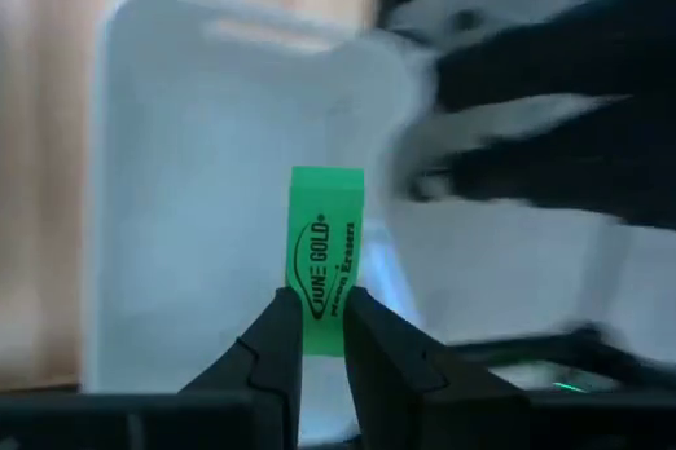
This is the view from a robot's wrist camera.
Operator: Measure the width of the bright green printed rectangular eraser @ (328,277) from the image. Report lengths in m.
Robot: 0.017 m
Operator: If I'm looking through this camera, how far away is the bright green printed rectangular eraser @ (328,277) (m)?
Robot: 0.101 m
